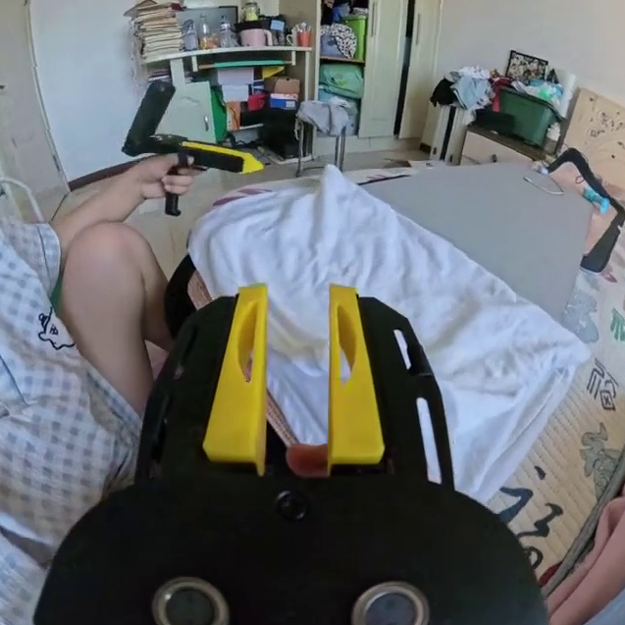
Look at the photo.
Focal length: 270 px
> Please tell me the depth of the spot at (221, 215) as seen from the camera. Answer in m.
0.431 m
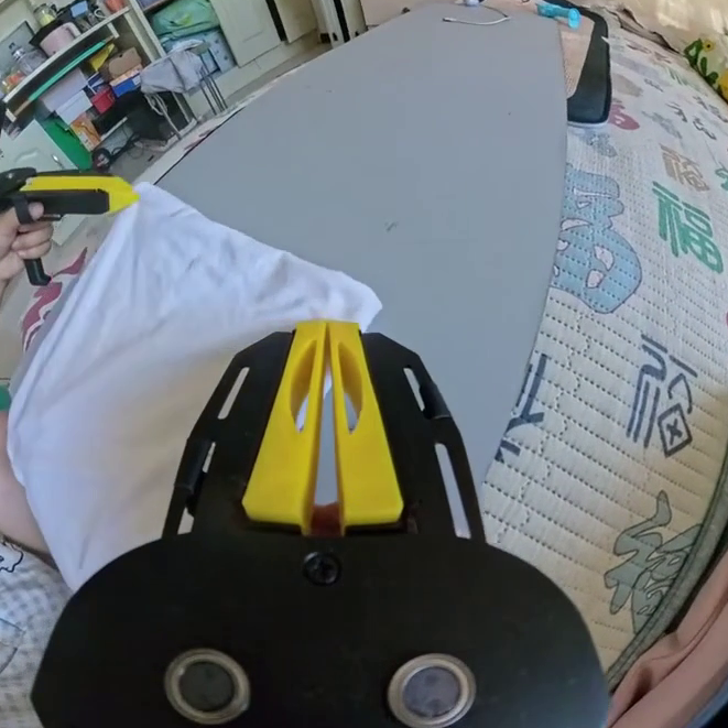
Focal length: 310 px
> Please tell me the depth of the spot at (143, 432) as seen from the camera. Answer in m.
0.175 m
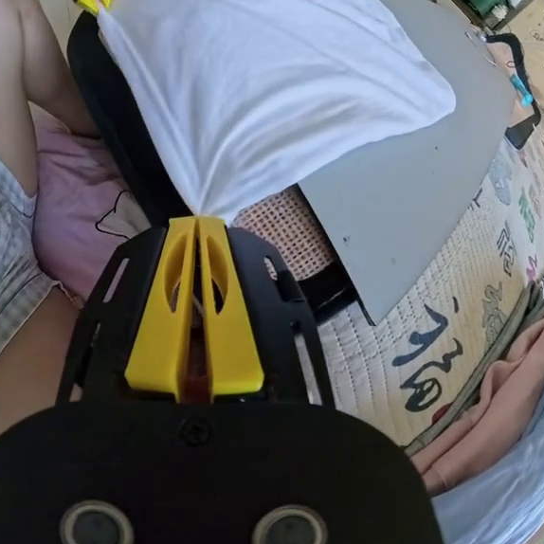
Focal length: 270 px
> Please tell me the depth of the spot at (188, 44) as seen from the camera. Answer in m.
0.153 m
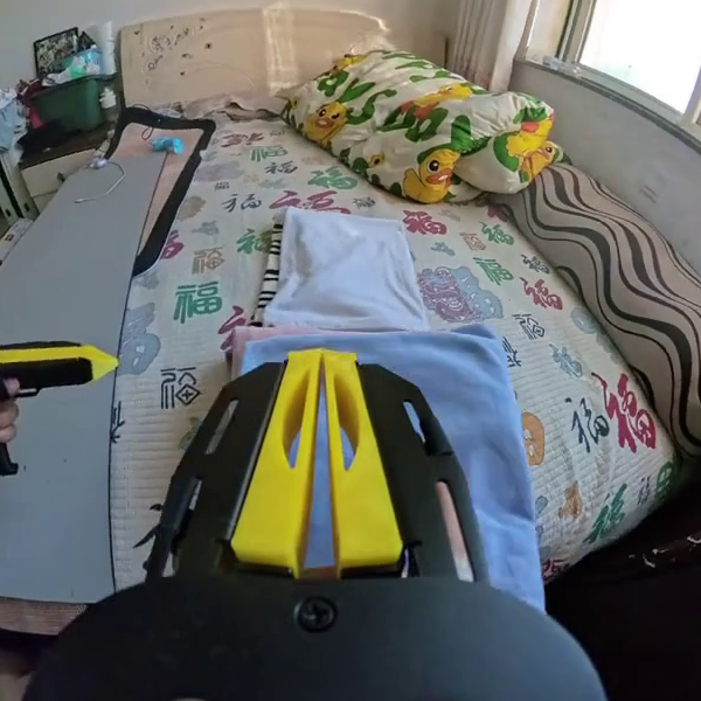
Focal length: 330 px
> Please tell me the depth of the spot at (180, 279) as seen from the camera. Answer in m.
0.614 m
